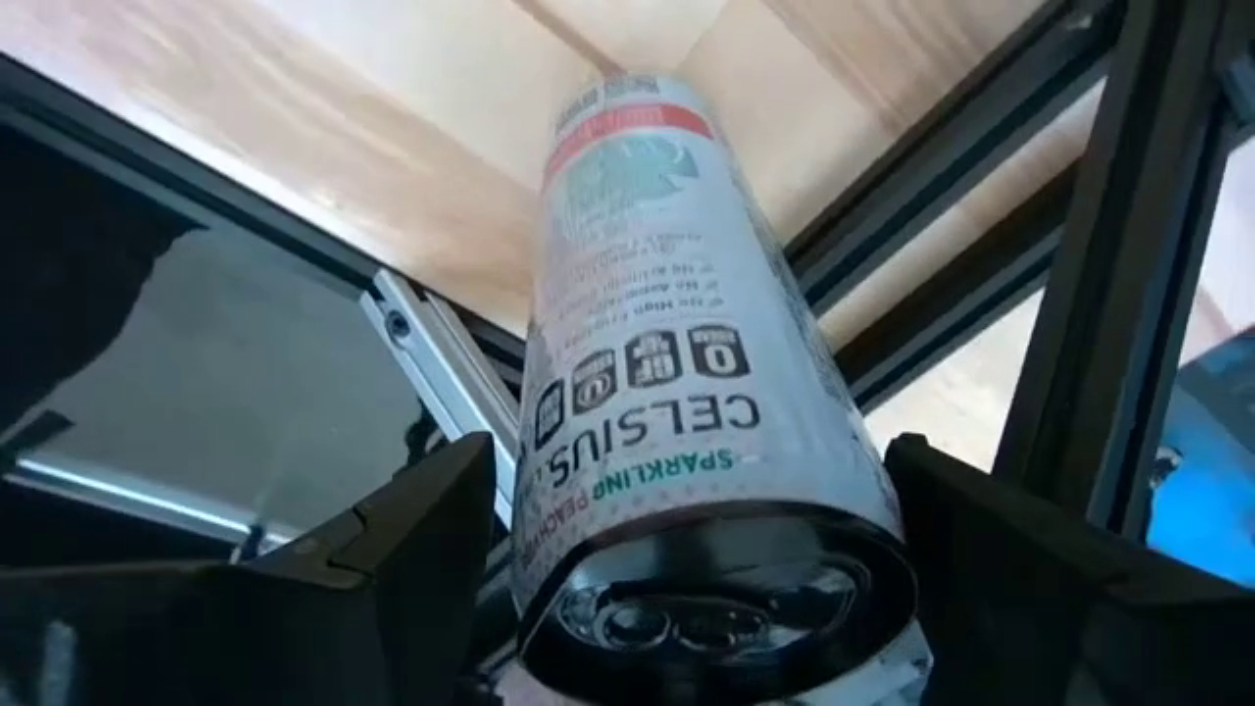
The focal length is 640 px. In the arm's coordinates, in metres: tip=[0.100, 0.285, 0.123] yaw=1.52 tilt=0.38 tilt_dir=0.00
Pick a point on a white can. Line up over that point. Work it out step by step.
White can: at (675, 373)
Where the gripper would land: (698, 464)
Gap right in the image ≈ -0.005 m
Gap up in the image ≈ 0.029 m
Image right, in the arm's axes = (cos(yaw), sin(yaw)) = (cos(1.52), sin(1.52)) = (0.051, 0.999)
Image up, in the arm's axes = (-sin(yaw), cos(yaw)) = (-0.999, 0.051)
Move = gap right × image right + gap up × image up = -0.005 × (0.051, 0.999) + 0.029 × (-0.999, 0.051) = (-0.029, -0.004) m
Target = tip + move = (0.100, 0.285) + (-0.029, -0.004) = (0.071, 0.281) m
Length of the move = √((-0.029)² + (-0.004)²) = 0.029 m
Lined up already (within 0.02 m)? 0.029 ≥ 0.02, so no
